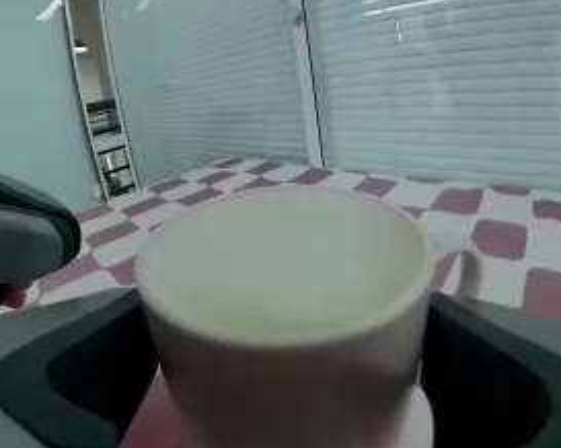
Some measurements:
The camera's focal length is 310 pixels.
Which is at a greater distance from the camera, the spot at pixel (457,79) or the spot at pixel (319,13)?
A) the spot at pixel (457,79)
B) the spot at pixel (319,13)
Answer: B) the spot at pixel (319,13)
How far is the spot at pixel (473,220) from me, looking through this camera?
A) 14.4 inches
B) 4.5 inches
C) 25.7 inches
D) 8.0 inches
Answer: A) 14.4 inches
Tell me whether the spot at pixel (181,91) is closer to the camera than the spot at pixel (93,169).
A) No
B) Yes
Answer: B) Yes
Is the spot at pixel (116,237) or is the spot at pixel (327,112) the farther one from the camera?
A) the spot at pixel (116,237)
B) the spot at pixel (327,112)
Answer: B) the spot at pixel (327,112)
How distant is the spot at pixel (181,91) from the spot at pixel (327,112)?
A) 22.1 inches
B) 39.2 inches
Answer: A) 22.1 inches
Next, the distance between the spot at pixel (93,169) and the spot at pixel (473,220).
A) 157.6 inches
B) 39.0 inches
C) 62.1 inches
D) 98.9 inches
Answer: D) 98.9 inches
